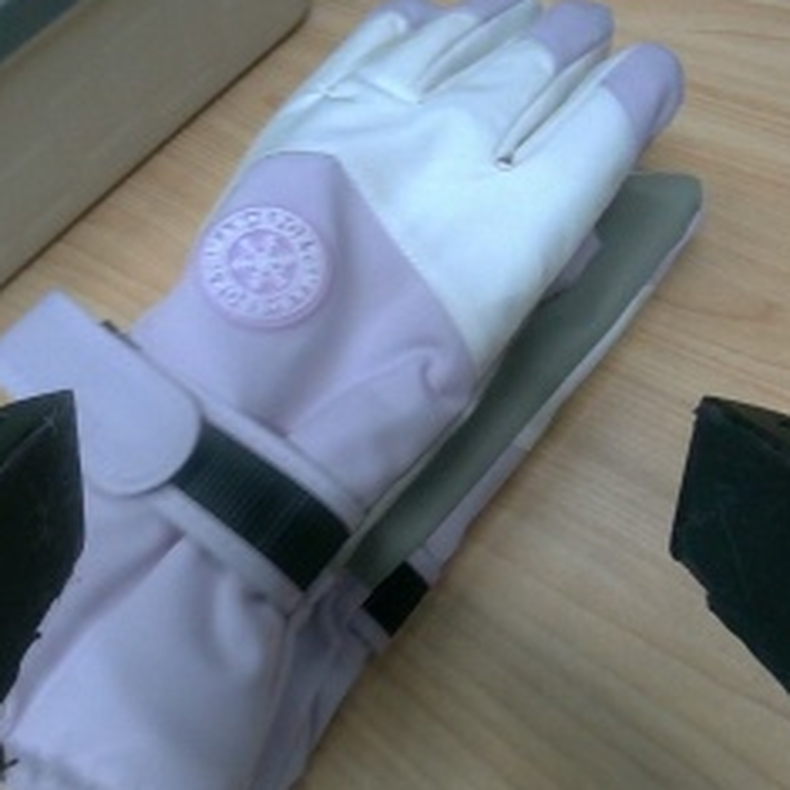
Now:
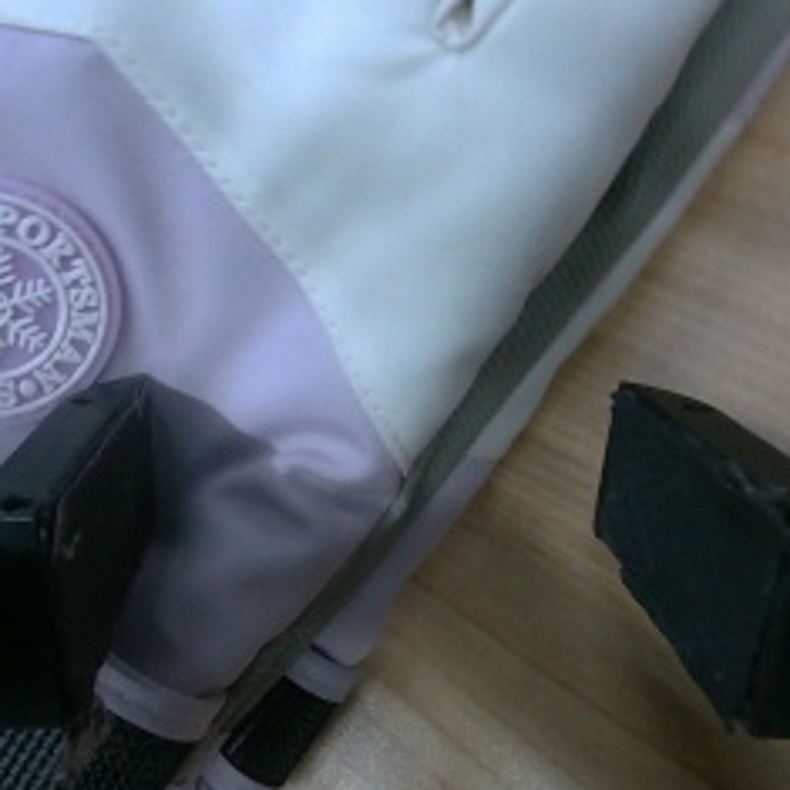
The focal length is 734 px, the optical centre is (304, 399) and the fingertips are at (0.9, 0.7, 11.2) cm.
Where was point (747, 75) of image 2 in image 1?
[656, 260]
